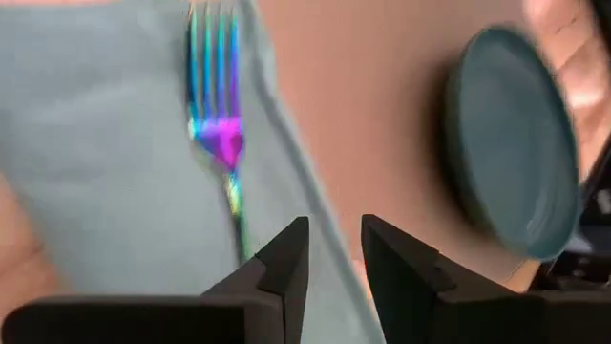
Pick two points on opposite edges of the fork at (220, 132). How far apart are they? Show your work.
Real size ≈ 2.7 cm
Edges: (189, 134), (243, 131)
Size in the image = √((243 − 189)² + (134 − 131)²) = 54 px
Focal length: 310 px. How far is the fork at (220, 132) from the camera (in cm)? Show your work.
Depth = focal length × real size / size in the image = 310 × 2.7 / 54 = 15.5 cm
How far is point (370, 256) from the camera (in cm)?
9.3
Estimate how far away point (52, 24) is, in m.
0.12
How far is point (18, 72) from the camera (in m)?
0.12
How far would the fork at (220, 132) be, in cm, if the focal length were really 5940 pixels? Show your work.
Depth = focal length × real size / size in the image = 5940 × 2.7 / 54 = 297.0 cm
